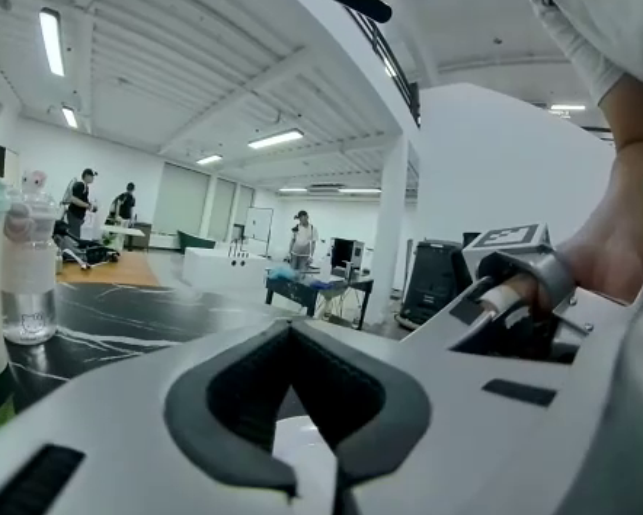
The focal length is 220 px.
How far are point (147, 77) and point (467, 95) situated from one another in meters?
4.96

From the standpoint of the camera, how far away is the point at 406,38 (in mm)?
2967

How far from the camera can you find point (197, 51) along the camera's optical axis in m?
1.43

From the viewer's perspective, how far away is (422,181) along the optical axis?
10.970 ft

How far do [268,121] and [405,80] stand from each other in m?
2.48

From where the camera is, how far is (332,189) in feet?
17.65

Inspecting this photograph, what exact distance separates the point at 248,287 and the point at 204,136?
3349 mm

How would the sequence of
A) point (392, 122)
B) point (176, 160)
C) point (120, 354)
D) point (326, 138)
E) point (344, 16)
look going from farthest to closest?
point (176, 160) > point (326, 138) > point (392, 122) > point (344, 16) > point (120, 354)

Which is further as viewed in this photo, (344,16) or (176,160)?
(176,160)

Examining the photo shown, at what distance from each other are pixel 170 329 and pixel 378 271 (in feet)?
8.75

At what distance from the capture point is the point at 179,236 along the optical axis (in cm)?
511.5

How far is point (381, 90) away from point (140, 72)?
3.05 m

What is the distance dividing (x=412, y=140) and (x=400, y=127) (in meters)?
0.56

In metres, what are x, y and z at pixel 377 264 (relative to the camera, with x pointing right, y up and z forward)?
(0.704, -0.090, 2.801)

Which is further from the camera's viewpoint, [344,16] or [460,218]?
[460,218]

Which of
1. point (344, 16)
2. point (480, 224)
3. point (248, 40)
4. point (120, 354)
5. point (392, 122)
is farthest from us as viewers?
point (480, 224)

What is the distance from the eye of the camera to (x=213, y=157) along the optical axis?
4279 millimetres

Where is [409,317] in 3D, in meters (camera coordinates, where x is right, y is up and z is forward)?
(1.119, -0.783, 2.794)

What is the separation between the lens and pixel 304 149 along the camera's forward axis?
156.99 inches

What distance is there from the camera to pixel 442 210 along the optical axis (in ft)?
10.52

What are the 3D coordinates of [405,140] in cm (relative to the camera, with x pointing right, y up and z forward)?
(115.7, 150.3, 260.9)

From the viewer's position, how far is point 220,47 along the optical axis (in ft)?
4.62

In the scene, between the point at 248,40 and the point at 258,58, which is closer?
the point at 248,40
